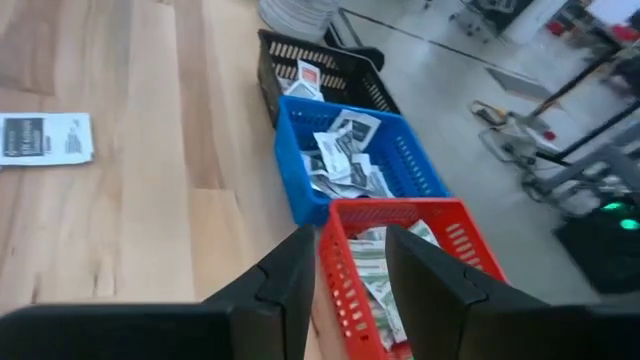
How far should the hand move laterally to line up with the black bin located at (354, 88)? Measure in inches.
1.3 in right
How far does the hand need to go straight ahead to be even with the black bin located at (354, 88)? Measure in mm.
Roughly 352 mm
